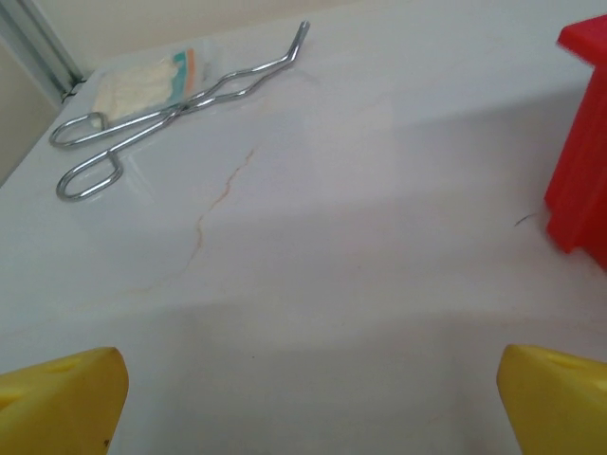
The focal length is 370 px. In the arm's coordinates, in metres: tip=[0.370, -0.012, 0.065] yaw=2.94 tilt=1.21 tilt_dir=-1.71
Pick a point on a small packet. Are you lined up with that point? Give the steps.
Small packet: at (143, 81)
Where the gripper would land if lowered straight down: (336, 424)
Offset right in the image ≈ -0.156 m
Offset up in the image ≈ 0.289 m
Image right, in the arm's axes = (cos(yaw), sin(yaw)) = (cos(2.94), sin(2.94)) = (-0.980, 0.200)
Image up, in the arm's axes = (-sin(yaw), cos(yaw)) = (-0.200, -0.980)
Move = offset right · image right + offset up · image up = -0.156 · (-0.980, 0.200) + 0.289 · (-0.200, -0.980) = (0.095, -0.314) m
Target = tip + move = (0.370, -0.012) + (0.095, -0.314) = (0.465, -0.326) m
Distance to move = √(0.095² + (-0.314)²) = 0.328 m
Lined up (within 0.02 m)? 0.328 ≥ 0.02, so no
